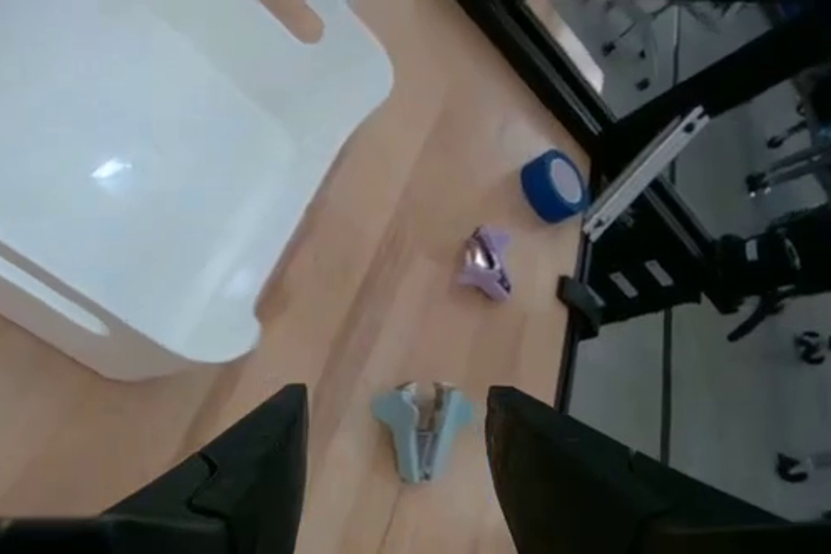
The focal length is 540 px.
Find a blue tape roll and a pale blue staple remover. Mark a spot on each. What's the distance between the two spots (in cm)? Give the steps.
Blue tape roll: pixel (552, 184), depth ~ 45.9 cm
Pale blue staple remover: pixel (415, 430), depth ~ 28.9 cm
Offset in the image plane ~ 22.0 cm
Depth offset = 45.9 - 28.9 = 17.0 cm
Total distance = sqrt(offset in the image plane**2 + depth offset**2) = sqrt(22.0**2 + 17.0**2) = 27.8 cm
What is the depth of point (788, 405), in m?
3.230
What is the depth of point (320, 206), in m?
0.324
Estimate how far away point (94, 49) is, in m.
0.262
